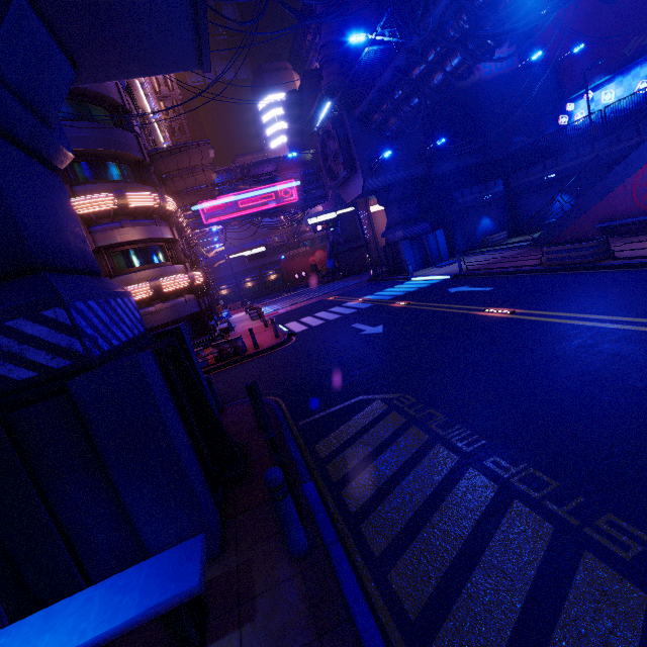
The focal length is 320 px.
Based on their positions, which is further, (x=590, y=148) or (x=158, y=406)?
(x=590, y=148)

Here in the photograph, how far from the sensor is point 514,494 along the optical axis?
154 inches

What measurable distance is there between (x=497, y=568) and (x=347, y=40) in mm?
36249

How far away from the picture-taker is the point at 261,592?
3.44 meters

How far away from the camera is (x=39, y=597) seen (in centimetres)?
362

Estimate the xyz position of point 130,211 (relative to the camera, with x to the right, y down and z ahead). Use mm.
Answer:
(-10418, -6043, 17500)

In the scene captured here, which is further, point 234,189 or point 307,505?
point 234,189

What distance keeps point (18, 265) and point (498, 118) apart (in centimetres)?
3472

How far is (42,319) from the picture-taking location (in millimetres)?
3746

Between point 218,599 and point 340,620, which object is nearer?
point 340,620

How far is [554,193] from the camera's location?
2511 cm

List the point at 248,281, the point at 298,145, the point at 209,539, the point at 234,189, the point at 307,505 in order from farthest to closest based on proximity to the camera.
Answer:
the point at 248,281, the point at 298,145, the point at 234,189, the point at 307,505, the point at 209,539

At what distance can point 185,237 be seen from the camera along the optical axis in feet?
92.2

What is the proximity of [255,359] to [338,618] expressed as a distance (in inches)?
472

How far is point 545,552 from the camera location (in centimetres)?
318

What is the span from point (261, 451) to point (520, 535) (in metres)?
4.34

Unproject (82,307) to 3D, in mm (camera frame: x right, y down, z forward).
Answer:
(-3124, -203, 4191)

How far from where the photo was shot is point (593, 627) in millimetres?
2549

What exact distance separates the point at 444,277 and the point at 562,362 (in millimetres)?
14428

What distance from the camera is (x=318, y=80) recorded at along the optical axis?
141 feet

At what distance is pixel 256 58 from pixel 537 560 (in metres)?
104

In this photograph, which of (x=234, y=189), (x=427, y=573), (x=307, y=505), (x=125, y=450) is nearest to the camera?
(x=427, y=573)

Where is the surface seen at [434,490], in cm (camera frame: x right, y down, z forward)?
(148, 224, 433)
